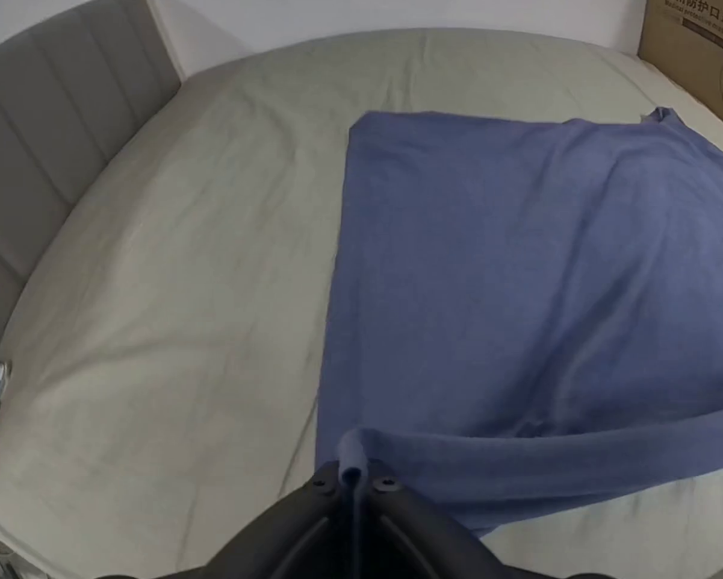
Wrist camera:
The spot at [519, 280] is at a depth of 0.237 m.
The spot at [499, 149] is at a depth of 0.339 m.
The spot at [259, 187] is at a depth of 0.355 m.
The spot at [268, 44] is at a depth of 0.829 m.
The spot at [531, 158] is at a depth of 0.327 m.
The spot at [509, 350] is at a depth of 0.205 m.
